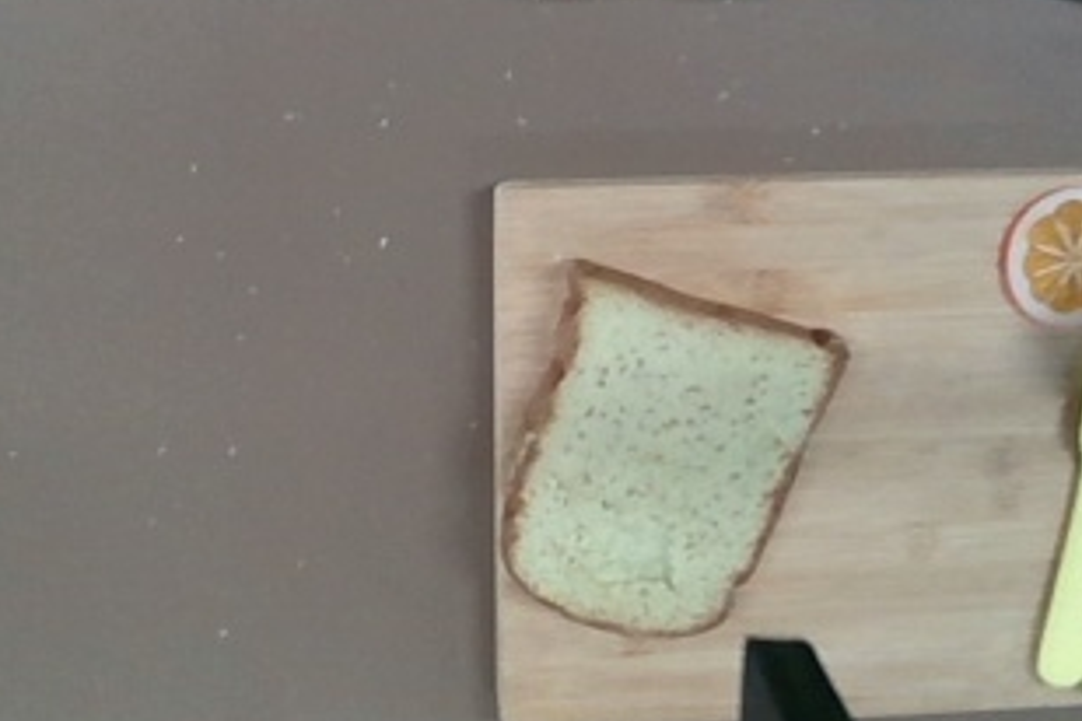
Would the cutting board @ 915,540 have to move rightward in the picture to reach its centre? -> no
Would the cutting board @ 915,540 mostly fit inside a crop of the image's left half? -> no
